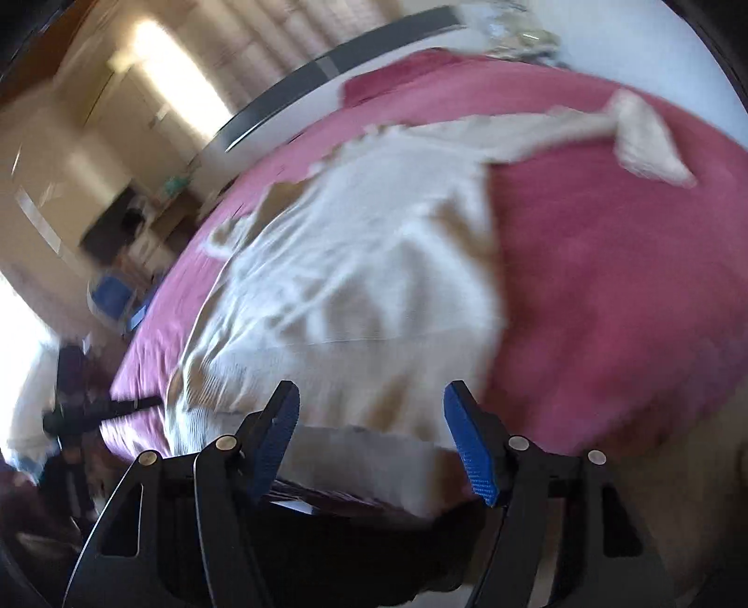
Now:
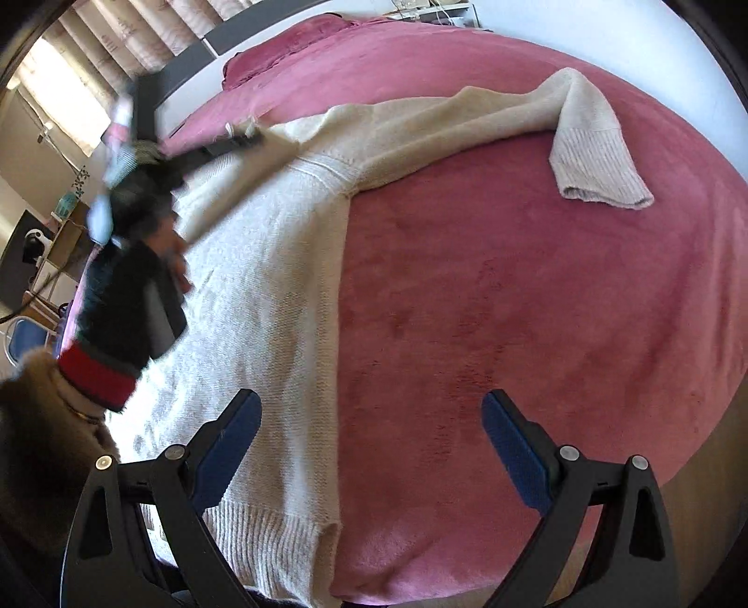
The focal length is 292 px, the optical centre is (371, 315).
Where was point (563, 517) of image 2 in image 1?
on the gripper
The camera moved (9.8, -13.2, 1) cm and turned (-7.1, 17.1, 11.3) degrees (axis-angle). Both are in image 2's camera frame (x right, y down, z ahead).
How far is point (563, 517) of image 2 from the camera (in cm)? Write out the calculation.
Same point in image 1: it moves with the camera, so can't triangulate
Depth by eye ≈ 4.3 cm
